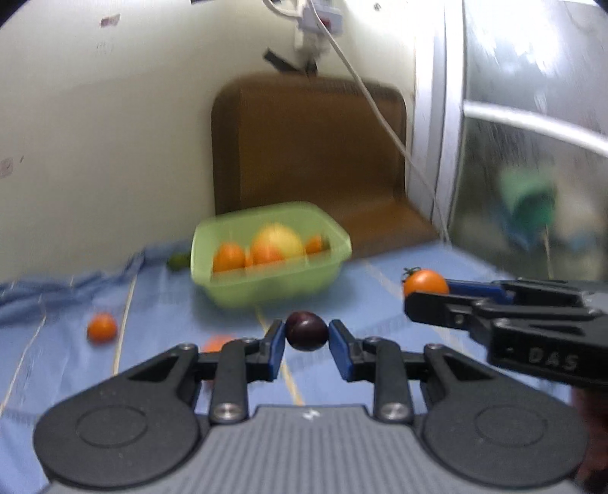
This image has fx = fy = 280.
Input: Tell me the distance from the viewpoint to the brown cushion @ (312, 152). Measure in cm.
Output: 42.8 centimetres
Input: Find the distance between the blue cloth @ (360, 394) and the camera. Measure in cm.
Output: 20.3 centimetres
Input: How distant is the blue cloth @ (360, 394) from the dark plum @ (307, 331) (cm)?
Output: 9.9 centimetres
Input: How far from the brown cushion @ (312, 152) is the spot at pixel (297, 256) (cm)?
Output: 20.2 centimetres
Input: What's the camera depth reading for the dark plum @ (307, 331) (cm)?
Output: 14.3 centimetres
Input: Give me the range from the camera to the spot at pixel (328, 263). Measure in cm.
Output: 29.2 centimetres
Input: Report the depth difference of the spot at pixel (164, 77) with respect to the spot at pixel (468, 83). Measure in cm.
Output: -12.3 centimetres
